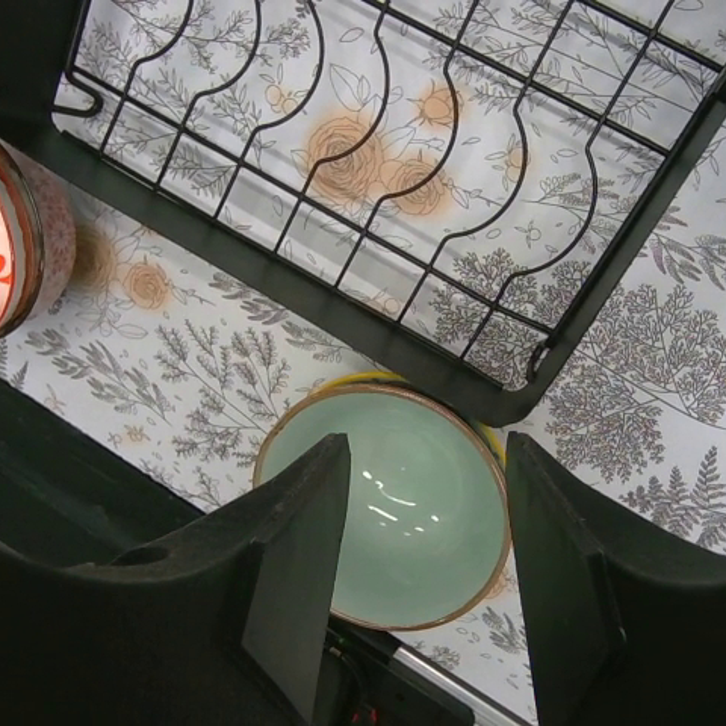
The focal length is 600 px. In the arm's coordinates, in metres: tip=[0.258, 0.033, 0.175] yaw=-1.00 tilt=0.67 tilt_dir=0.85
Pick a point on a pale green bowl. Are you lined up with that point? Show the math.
Pale green bowl: pixel (425, 530)
Spot straight below the gripper: (500, 334)
Error right in the picture ~ -0.030 m
Error up in the picture ~ -0.091 m
Picture right, in the arm's axes = (cos(yaw), sin(yaw)) = (cos(-1.00), sin(-1.00)) = (0.540, -0.841)
Picture up, in the arm's axes = (-sin(yaw), cos(yaw)) = (0.841, 0.540)
Move = error right * picture right + error up * picture up = -0.030 * (0.540, -0.841) + (-0.091) * (0.841, 0.540) = (-0.093, -0.024) m
New position = tip + move = (0.258, 0.033) + (-0.093, -0.024) = (0.165, 0.009) m
Length of the move = sqrt((-0.093)**2 + (-0.024)**2) = 0.096 m
Lined up (within 0.02 m)? 0.096 >= 0.02, so no
